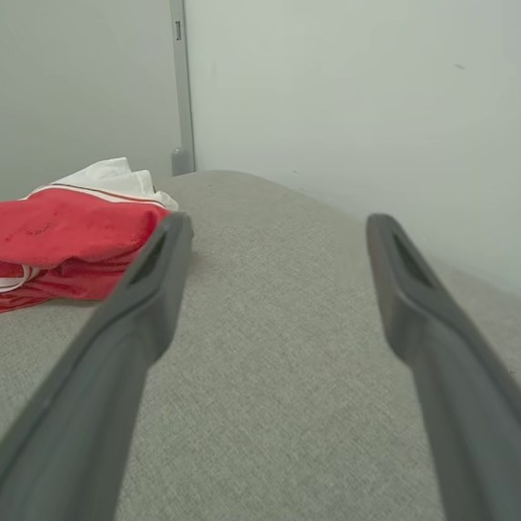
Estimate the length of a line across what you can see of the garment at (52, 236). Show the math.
Physical size ≈ 10.0 cm
Endpoints: (34, 190), (78, 299)
Size in the image = √((78 - 34)² + (299 - 190)²) = 118 px
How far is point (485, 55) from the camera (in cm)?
49.8
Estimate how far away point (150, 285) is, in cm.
8.3
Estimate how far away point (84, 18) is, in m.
0.781
